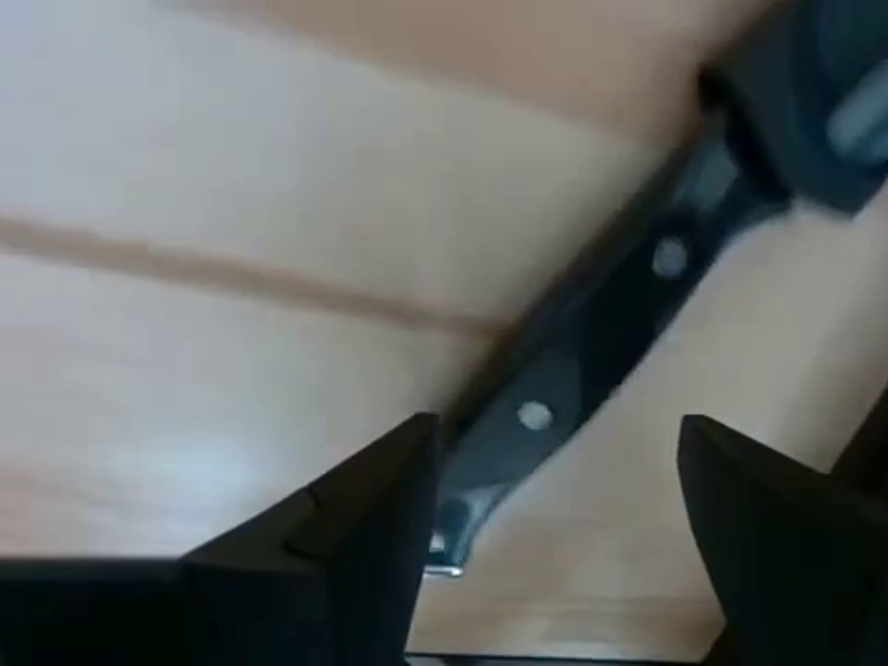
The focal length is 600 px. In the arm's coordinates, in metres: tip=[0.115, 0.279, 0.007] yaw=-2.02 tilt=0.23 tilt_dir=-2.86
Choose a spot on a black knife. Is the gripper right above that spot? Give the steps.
Black knife: pixel (605, 361)
Where the gripper would land: (554, 416)
Error right in the picture ≈ 0.009 m
Error up in the picture ≈ 0.011 m
Picture right, in the arm's axes = (cos(yaw), sin(yaw)) = (cos(-2.02), sin(-2.02)) = (-0.434, -0.901)
Picture up, in the arm's axes = (-sin(yaw), cos(yaw)) = (0.901, -0.434)
Move = error right × picture right + error up × picture up = 0.009 × (-0.434, -0.901) + 0.011 × (0.901, -0.434) = (0.006, -0.013) m
Goal = tip + move = (0.115, 0.279) + (0.006, -0.013) = (0.121, 0.266) m
Length of the move = √(0.006² + (-0.013)²) = 0.014 m
Lined up (within 0.02 m)? 0.014 < 0.02, so yes
